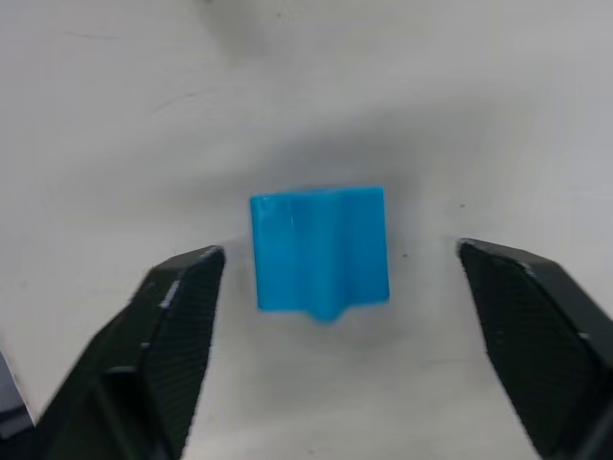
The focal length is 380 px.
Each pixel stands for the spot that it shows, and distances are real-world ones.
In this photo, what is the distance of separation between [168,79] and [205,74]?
1.1cm

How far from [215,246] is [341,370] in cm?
4.9

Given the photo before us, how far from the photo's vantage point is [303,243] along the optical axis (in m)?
0.090

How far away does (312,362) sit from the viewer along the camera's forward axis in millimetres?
105

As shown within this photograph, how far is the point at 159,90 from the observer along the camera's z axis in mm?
108

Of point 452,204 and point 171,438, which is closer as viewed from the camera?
point 171,438

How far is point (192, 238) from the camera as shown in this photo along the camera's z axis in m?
0.111

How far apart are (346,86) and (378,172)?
2.7 centimetres

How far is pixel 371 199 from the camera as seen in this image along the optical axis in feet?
0.303

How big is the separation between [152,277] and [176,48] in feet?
0.232

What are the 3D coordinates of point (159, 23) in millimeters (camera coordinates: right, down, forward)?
(-43, -59, 107)

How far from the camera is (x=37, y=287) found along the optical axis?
11.1 centimetres

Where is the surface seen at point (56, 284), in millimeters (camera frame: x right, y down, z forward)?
(-75, 17, 111)

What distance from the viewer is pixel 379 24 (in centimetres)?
10.6

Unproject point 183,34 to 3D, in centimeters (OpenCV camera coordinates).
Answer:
(-3.6, -5.6, 10.7)

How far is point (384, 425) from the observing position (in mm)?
108

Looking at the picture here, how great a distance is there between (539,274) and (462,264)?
0.029 metres

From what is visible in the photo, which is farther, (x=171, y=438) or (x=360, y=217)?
(x=360, y=217)

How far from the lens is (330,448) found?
0.110m

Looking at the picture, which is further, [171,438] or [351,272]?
[351,272]

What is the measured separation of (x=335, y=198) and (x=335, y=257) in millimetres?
14
